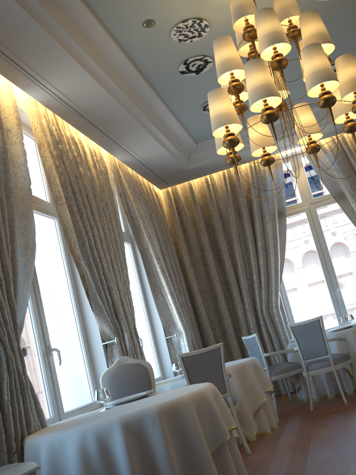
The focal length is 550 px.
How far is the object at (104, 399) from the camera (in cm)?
436.2
